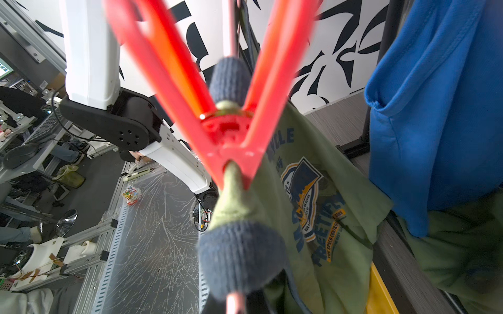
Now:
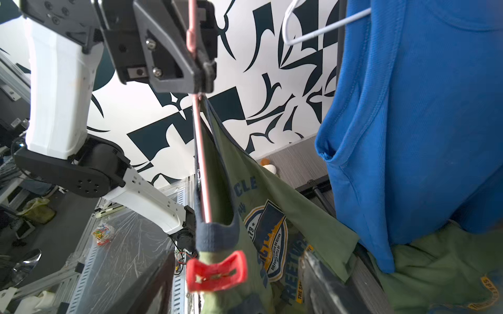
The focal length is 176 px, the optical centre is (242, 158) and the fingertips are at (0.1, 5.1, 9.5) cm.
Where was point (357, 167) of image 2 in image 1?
[409, 120]
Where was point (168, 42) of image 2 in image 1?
out of view
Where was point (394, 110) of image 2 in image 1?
[478, 43]
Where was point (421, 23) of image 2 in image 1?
out of view
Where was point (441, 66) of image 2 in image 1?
out of view
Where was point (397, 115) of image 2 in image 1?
[481, 50]
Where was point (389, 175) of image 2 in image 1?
[447, 131]
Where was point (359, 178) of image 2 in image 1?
[409, 133]
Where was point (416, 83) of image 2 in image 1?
out of view
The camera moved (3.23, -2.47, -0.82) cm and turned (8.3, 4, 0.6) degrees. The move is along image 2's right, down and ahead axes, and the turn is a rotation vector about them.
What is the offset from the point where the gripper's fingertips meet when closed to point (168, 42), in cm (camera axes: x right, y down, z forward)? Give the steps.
Same point in image 1: out of view, so can't triangulate
Depth: about 13.1 cm
Right of the camera: about -5.5 cm
Down from the camera: about -8.0 cm
From the fingertips = (right, down, depth) - fingertips = (-5.5, -8.0, 13.1) - (0.1, 5.1, 9.5) = (-5.6, -13.1, 3.6) cm
Between the fingers? no
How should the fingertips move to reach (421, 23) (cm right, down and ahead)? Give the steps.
Same point in image 1: out of view, so can't triangulate
Depth: about 13.6 cm
Right of the camera: about 13.9 cm
Down from the camera: about -9.7 cm
From the fingertips = (right, down, depth) - fingertips = (13.9, -9.7, 13.6) - (0.1, 5.1, 9.5) = (13.8, -14.8, 4.1) cm
Between the fingers? no
